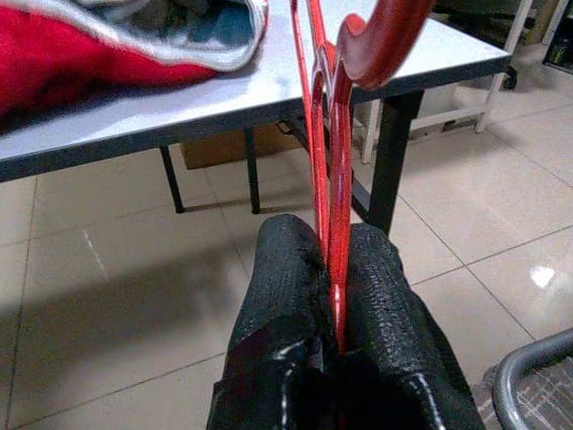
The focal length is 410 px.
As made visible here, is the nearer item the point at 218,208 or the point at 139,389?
the point at 139,389

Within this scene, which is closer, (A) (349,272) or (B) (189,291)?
(A) (349,272)

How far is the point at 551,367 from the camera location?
43.1 centimetres

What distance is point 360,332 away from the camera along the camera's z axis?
6.1 cm

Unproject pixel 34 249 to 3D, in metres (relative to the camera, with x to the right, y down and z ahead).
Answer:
(-0.661, 0.091, 1.073)

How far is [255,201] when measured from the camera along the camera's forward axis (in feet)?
3.747

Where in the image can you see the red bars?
[323, 117]

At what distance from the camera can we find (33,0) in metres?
0.240

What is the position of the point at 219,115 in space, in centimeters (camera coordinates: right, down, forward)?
(-4.5, -6.7, 27.2)

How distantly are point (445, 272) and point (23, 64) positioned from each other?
3.244 feet

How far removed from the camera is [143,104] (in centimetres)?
27.4

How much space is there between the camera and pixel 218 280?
99.1 centimetres

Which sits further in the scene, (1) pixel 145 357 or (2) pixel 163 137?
(1) pixel 145 357

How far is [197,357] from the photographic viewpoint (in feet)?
2.863

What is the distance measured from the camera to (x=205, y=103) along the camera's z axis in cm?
27.9

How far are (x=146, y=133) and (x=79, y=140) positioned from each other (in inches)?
1.52

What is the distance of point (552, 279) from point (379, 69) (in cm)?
115.8

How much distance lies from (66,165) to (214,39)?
148 mm
